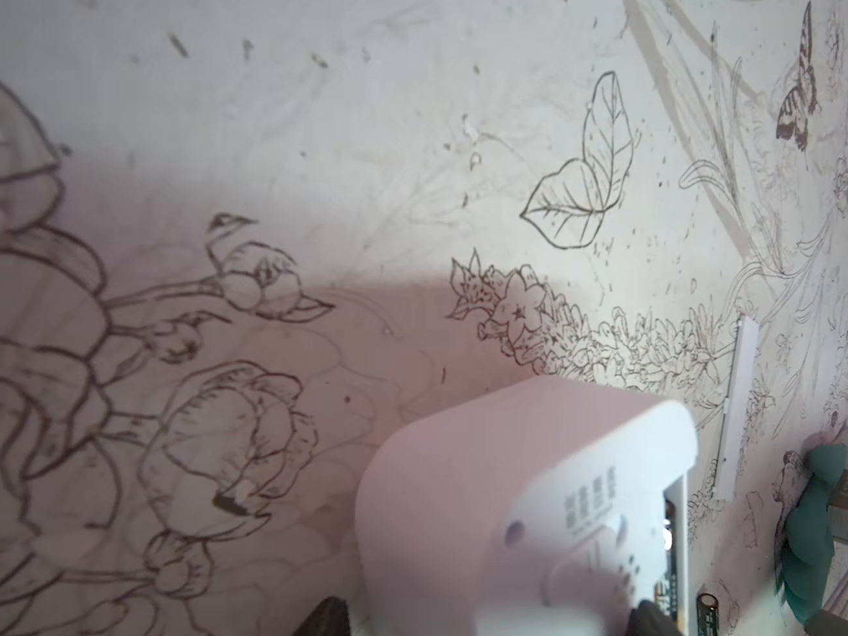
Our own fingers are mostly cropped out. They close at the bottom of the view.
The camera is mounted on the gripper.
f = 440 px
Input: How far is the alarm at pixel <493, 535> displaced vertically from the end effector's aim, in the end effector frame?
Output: 0.038 meters up
